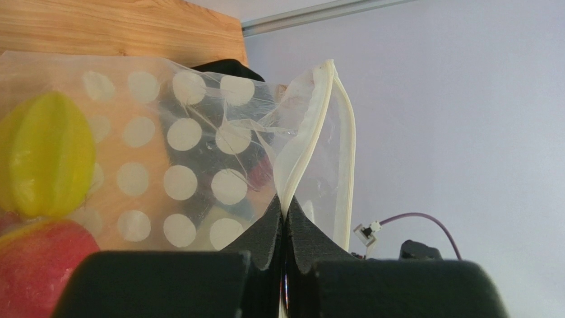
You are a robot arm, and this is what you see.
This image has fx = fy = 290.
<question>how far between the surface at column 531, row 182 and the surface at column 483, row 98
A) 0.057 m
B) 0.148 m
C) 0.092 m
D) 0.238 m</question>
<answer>D)</answer>
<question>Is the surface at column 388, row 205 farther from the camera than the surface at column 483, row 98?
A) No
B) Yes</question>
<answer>B)</answer>
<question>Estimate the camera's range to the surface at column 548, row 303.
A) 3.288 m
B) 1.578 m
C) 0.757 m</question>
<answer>C)</answer>
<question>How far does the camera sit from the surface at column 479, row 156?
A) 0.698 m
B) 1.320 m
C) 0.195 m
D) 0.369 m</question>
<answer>A)</answer>
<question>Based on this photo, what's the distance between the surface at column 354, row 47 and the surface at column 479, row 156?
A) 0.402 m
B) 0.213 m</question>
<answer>A)</answer>
